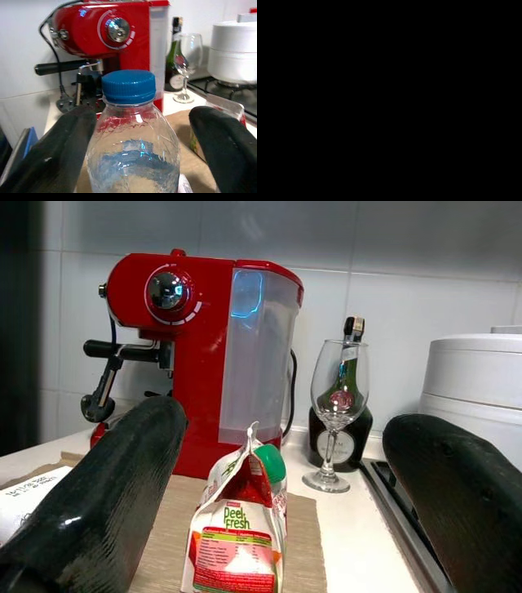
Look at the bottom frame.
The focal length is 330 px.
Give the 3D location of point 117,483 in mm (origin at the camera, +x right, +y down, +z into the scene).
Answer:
(-27, 17, 62)

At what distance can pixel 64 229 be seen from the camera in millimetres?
623

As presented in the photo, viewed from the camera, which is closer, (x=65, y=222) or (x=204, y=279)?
(x=204, y=279)

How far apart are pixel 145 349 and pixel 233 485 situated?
31.1cm

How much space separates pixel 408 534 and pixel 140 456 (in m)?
0.314

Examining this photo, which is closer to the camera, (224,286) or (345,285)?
(224,286)

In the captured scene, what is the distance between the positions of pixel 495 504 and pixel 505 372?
1.101ft

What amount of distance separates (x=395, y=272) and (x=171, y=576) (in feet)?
1.808

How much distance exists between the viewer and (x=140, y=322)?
409 mm

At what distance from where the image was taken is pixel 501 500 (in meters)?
0.061

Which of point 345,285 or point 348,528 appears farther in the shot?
point 345,285

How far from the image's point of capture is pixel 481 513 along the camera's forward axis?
2.54 inches

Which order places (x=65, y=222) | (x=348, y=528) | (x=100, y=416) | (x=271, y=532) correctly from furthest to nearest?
(x=65, y=222)
(x=100, y=416)
(x=348, y=528)
(x=271, y=532)

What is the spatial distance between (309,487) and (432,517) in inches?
14.09

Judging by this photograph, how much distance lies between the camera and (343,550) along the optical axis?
29.3cm

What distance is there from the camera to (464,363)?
14.10 inches

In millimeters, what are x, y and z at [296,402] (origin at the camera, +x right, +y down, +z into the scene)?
(65, 14, 594)

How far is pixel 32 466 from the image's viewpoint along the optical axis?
39.9 cm

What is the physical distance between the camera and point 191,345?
1.321ft

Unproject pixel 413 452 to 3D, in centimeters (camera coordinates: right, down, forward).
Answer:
(4.1, 1.5, 8.7)

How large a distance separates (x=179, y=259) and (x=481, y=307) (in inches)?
19.20

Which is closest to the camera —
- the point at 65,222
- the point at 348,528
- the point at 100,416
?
the point at 348,528

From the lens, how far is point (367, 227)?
21.87 inches
